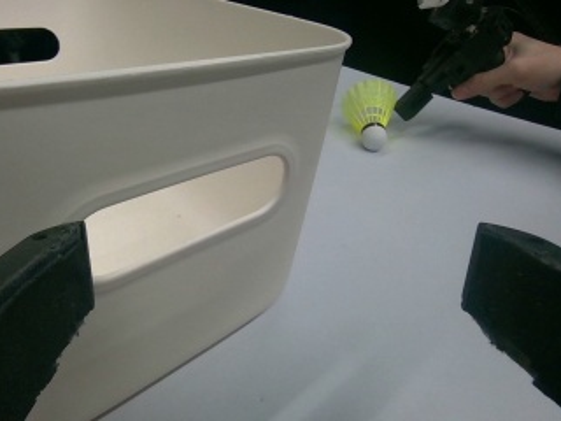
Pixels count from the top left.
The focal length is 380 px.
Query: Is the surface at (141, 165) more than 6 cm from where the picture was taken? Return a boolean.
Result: True
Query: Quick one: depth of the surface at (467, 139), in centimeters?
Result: 50.4
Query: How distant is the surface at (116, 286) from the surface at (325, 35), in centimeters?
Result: 13.4
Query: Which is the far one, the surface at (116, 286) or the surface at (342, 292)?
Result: surface at (342, 292)
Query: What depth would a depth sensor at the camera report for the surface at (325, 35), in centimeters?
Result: 16.8
